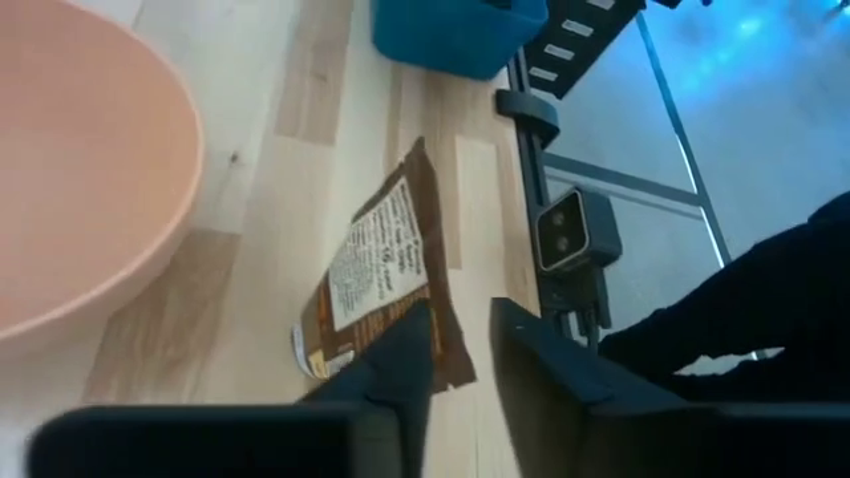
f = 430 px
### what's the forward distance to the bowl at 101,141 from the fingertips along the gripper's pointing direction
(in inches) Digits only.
4.4

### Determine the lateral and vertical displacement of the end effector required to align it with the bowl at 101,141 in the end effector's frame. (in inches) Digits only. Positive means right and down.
[-6.6, -1.2]

